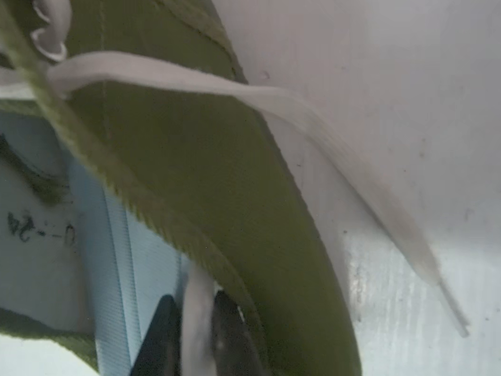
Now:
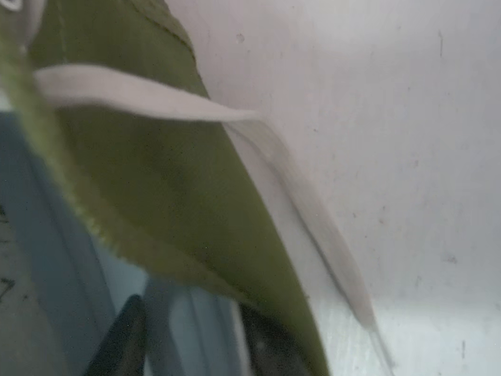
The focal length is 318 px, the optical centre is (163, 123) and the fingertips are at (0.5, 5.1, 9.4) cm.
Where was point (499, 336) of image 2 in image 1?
out of view
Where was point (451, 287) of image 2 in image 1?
out of view
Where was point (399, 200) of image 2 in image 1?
[441, 131]
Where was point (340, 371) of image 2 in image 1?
[391, 303]
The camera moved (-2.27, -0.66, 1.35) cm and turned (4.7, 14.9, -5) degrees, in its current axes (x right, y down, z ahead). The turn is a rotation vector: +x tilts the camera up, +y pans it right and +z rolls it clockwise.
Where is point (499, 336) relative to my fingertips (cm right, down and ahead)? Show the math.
Same point in image 1: out of view, so can't triangulate
Depth ≈ 11.4 cm
Right of the camera ≈ 12.1 cm
Down from the camera ≈ 7.1 cm
From the fingertips = (right, down, depth) - fingertips = (12.1, 7.1, 11.4) - (0.5, 5.1, 9.4) = (11.6, 2.0, 2.0) cm
Between the fingers? no
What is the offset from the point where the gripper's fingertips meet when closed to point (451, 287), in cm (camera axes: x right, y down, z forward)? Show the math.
Same point in image 1: out of view, so can't triangulate
Depth ≈ 11.6 cm
Right of the camera ≈ 10.5 cm
Down from the camera ≈ 5.6 cm
From the fingertips = (right, down, depth) - fingertips = (10.5, 5.6, 11.6) - (0.5, 5.1, 9.4) = (10.0, 0.5, 2.2) cm
Between the fingers? no
